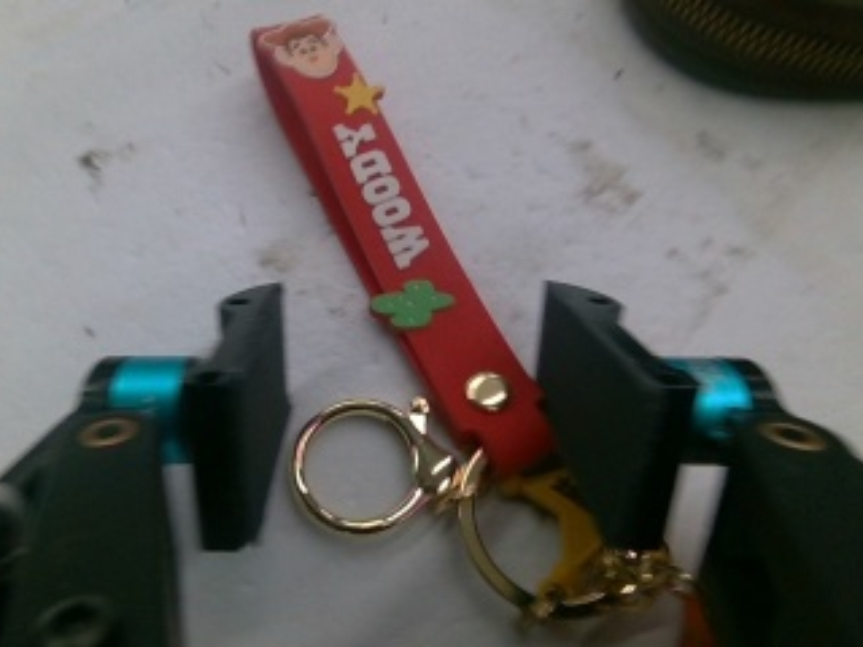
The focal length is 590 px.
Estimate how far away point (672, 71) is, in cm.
15.1
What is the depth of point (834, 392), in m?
0.111
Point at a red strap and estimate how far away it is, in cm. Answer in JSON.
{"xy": [324, 98], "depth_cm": 12.4}
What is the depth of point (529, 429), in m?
0.095
